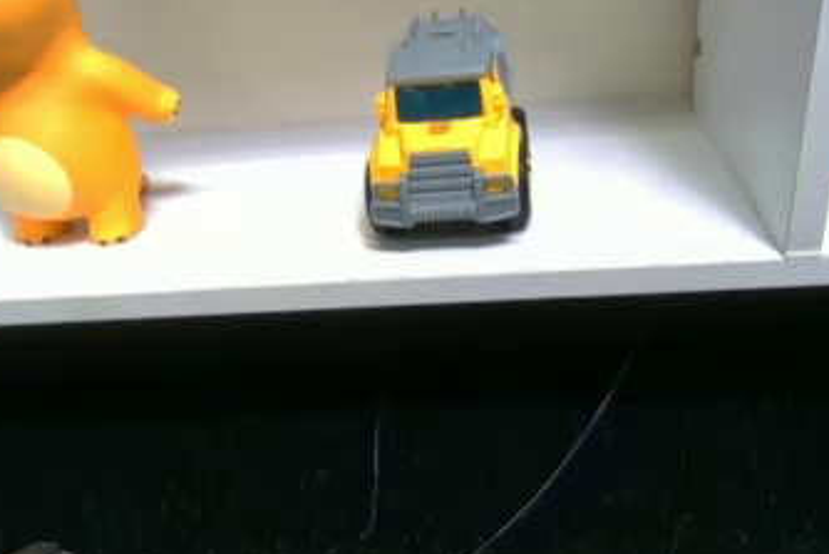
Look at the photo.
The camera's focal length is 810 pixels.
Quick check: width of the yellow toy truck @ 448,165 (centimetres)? 5.7 centimetres
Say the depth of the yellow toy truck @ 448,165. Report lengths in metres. 0.295 metres
